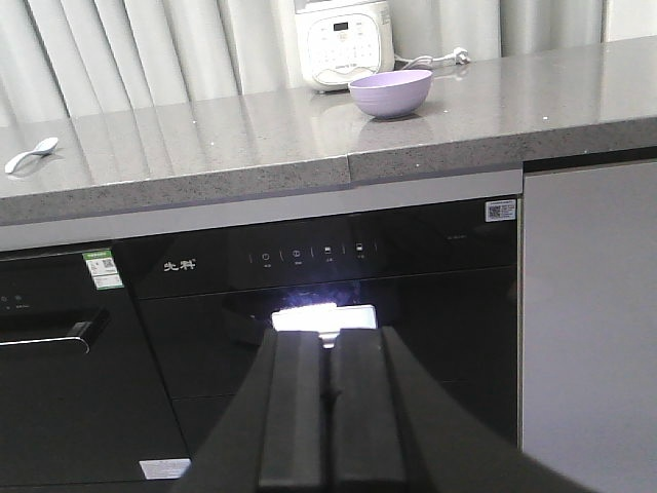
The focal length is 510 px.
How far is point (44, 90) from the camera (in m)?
1.350
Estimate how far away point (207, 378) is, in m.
0.877
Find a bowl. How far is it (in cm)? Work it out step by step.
Pixel: (386, 95)
Endpoints: (354, 99), (428, 90)
Size in the image = √((428 - 354)² + (99 - 90)²) = 75 px
True size ≈ 11.5 cm
Depth = focal length · true size / size in the image = 510 · 11.5 / 75 = 78.2 cm
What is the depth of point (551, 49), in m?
1.217
